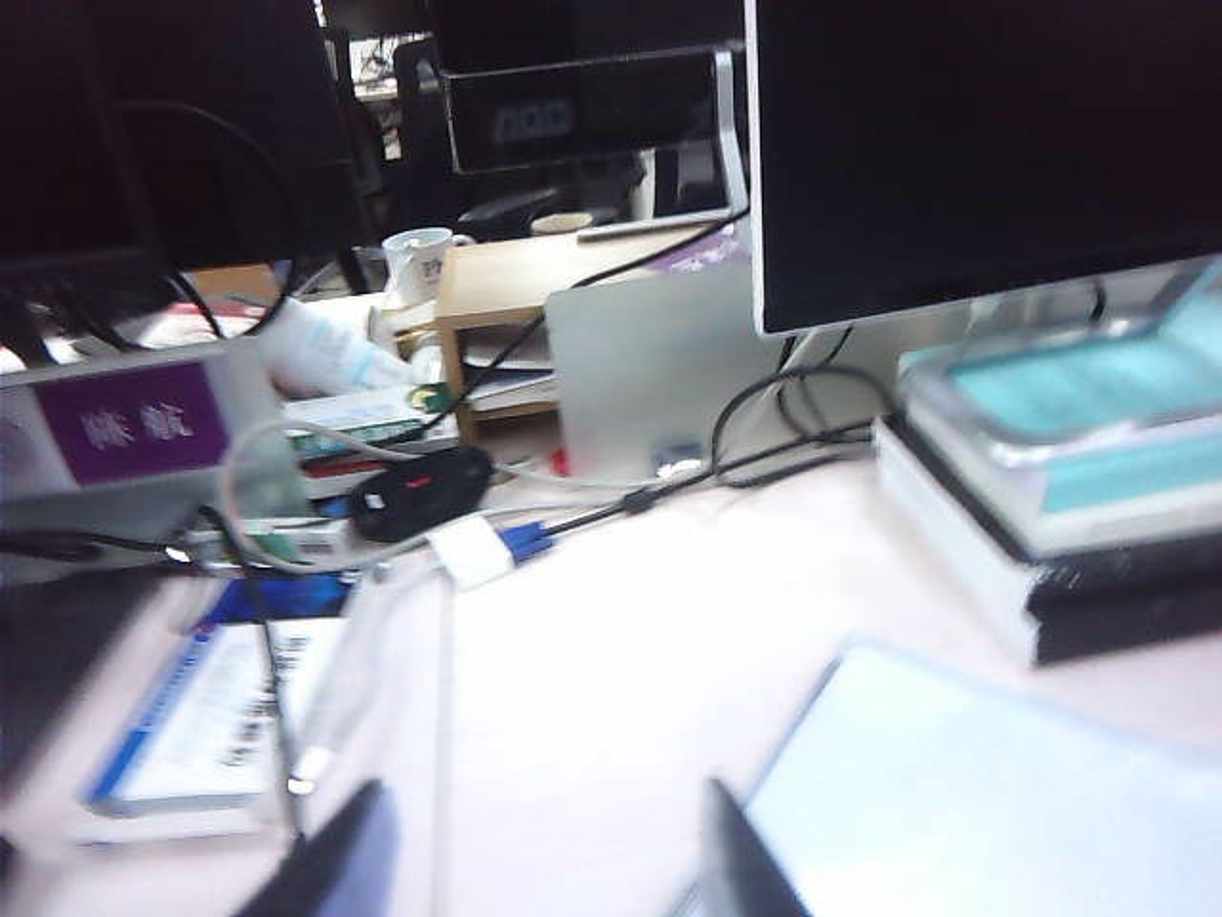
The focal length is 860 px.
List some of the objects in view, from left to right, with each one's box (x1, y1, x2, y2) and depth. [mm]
purple name plate: [36, 363, 229, 485]; 577 mm
black computer monitor: [84, 0, 372, 269]; 594 mm
blue and white book: [84, 577, 349, 818]; 448 mm
white plastic bottle: [256, 298, 416, 397]; 680 mm
black computer mouse: [348, 445, 493, 543]; 617 mm
white mug: [382, 227, 474, 308]; 917 mm
black computer monitor: [428, 0, 743, 172]; 685 mm
black computer monitor: [747, 0, 1222, 332]; 428 mm
teal plastic box: [901, 262, 1222, 514]; 504 mm

